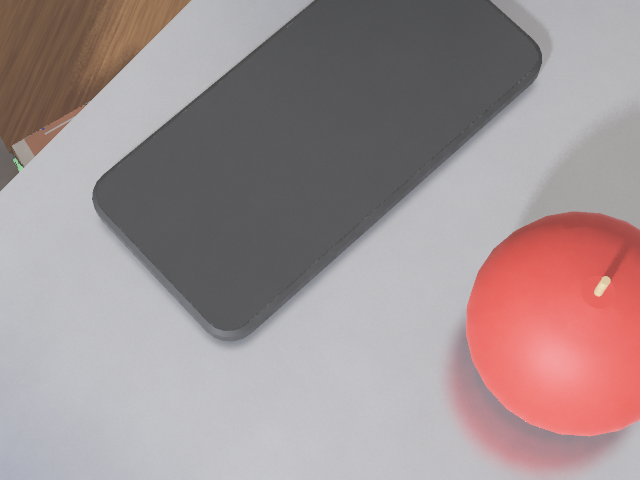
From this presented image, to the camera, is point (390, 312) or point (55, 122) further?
point (55, 122)

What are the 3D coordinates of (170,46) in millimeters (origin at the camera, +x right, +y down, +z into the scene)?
(-51, -67, 464)

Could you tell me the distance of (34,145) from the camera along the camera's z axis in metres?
1.068

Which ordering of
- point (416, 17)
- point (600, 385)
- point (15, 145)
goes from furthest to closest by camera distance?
point (15, 145), point (416, 17), point (600, 385)

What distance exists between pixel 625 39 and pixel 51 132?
68.6 cm

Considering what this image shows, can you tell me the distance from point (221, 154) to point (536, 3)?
0.407 feet

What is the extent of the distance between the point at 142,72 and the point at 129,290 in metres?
0.078

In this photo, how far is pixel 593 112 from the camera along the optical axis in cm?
45.6

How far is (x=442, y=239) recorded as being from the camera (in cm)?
44.0

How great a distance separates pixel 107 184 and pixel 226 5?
80 mm

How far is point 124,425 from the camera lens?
1.374ft

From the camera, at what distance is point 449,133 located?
444 millimetres

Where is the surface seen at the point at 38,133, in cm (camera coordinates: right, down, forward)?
(-22.4, -8.5, 107.2)

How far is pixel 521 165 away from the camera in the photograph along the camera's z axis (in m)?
0.449

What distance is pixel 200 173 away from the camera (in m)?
0.439

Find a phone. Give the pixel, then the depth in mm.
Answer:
(308,148), 442 mm

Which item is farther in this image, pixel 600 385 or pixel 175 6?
pixel 175 6

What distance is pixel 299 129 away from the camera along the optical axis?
444 mm
